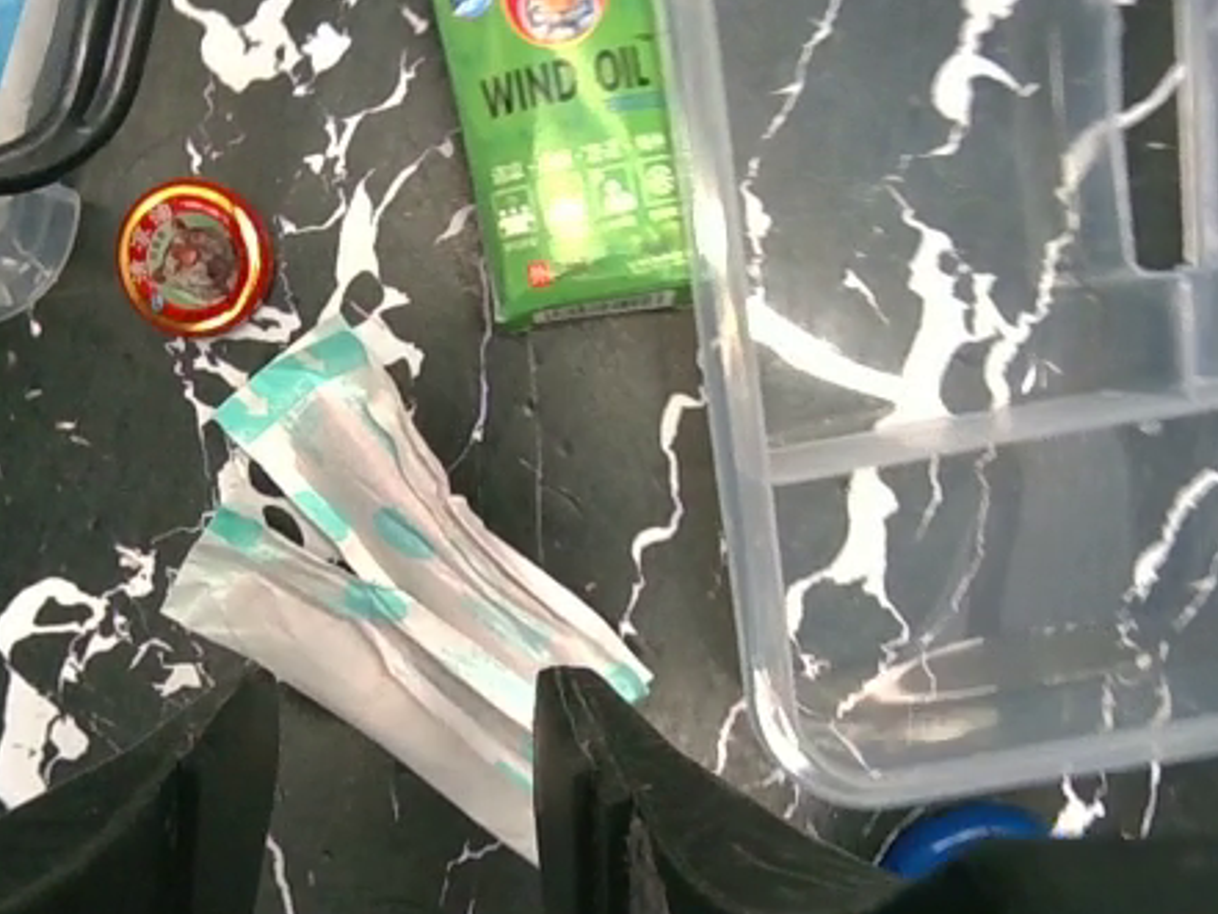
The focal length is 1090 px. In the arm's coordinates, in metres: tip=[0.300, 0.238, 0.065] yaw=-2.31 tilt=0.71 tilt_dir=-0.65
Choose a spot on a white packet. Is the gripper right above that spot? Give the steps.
White packet: at (324, 421)
Going straight down, the gripper lands at: (428, 618)
Error right in the image ≈ -0.019 m
Error up in the image ≈ 0.034 m
Image right, in the arm's axes = (cos(yaw), sin(yaw)) = (cos(-2.31), sin(-2.31)) = (-0.674, -0.739)
Image up, in the arm's axes = (-sin(yaw), cos(yaw)) = (0.739, -0.674)
Move = error right × image right + error up × image up = -0.019 × (-0.674, -0.739) + 0.034 × (0.739, -0.674) = (0.038, -0.009) m
New position = tip + move = (0.300, 0.238) + (0.038, -0.009) = (0.338, 0.229) m
Length of the move = √(0.038² + (-0.009)²) = 0.039 m
Lined up (within 0.02 m)? 0.039 ≥ 0.02, so no
